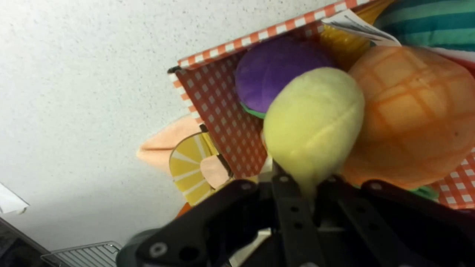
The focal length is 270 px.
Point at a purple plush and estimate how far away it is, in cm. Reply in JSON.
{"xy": [271, 74], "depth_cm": 20.2}
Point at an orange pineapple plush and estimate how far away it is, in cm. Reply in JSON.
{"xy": [412, 115], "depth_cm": 14.0}
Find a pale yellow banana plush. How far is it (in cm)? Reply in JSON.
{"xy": [314, 119], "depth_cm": 13.1}
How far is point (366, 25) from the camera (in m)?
0.146
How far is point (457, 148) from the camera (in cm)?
14.2
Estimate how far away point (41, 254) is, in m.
0.613
